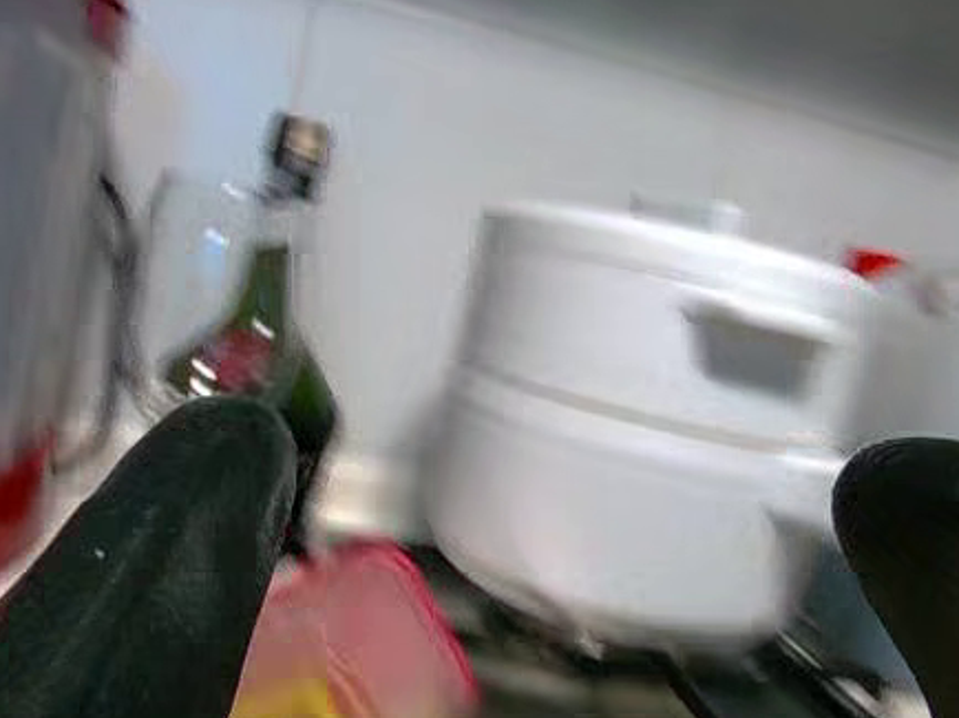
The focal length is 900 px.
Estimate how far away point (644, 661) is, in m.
0.39
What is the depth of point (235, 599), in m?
0.08
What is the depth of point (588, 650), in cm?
40.3
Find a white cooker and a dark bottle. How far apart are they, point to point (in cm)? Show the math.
White cooker: pixel (633, 467), depth ~ 35.6 cm
Dark bottle: pixel (255, 352), depth ~ 44.0 cm
Offset across the image ~ 18.0 cm
Depth offset = 44.0 - 35.6 = 8.4 cm
Distance = sqrt(offset across the image**2 + depth offset**2) = sqrt(18.0**2 + 8.4**2) = 19.9 cm
